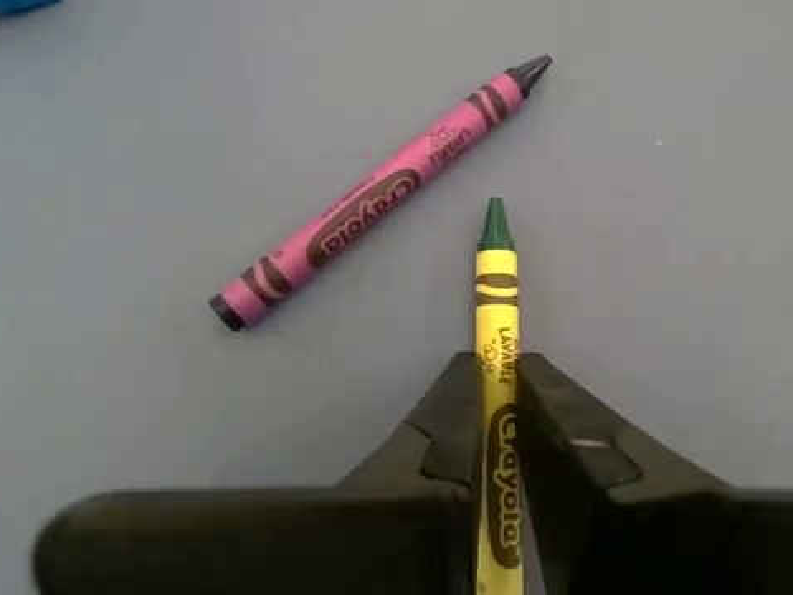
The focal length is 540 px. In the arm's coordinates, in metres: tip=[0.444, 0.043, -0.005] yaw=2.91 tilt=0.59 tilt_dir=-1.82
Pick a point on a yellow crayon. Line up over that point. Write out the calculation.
Yellow crayon: pixel (498, 290)
Going straight down, the gripper lands at: (504, 386)
Gap right in the picture: about -0.002 m
Gap up in the picture: about 0.018 m
Picture right, in the arm's axes = (cos(yaw), sin(yaw)) = (cos(2.91), sin(2.91)) = (-0.973, 0.230)
Picture up, in the arm's axes = (-sin(yaw), cos(yaw)) = (-0.230, -0.973)
Move = gap right * picture right + gap up * picture up = -0.002 * (-0.973, 0.230) + 0.018 * (-0.230, -0.973) = (-0.002, -0.018) m
Goal = tip + move = (0.444, 0.043) + (-0.002, -0.018) = (0.442, 0.025) m
Length of the move = sqrt((-0.002)^2 + (-0.018)^2) = 0.018 m
Lined up already (within 0.02 m)? 0.018 < 0.02, so yes
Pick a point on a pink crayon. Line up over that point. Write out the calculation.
Pink crayon: pixel (377, 195)
Going straight down, the gripper lands at: (504, 386)
Gap right in the picture: about -0.026 m
Gap up in the picture: about 0.037 m
Picture right, in the arm's axes = (cos(yaw), sin(yaw)) = (cos(2.91), sin(2.91)) = (-0.973, 0.230)
Picture up, in the arm's axes = (-sin(yaw), cos(yaw)) = (-0.230, -0.973)
Move = gap right * picture right + gap up * picture up = -0.026 * (-0.973, 0.230) + 0.037 * (-0.230, -0.973) = (0.017, -0.042) m
Goal = tip + move = (0.444, 0.043) + (0.017, -0.042) = (0.461, 0.001) m
Length of the move = sqrt(0.017^2 + (-0.042)^2) = 0.045 m
Lined up already (within 0.02 m)? 0.045 >= 0.02, so no
